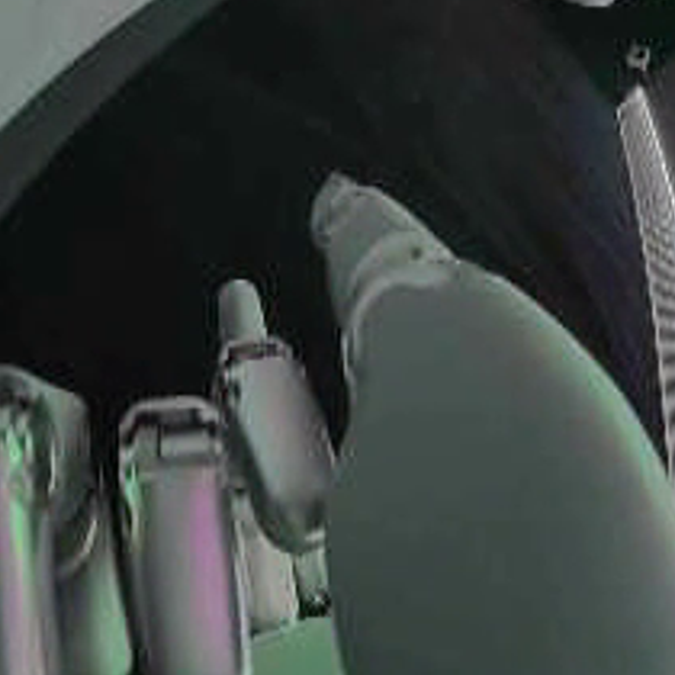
Measured from the camera, the closer of the spot at pixel (40, 56) and the spot at pixel (628, 65) is the spot at pixel (40, 56).
Of the spot at pixel (17, 72) and the spot at pixel (638, 81), the one nearer the lens is the spot at pixel (17, 72).
The distance between the lens and the spot at pixel (27, 24) is 16.6 cm.
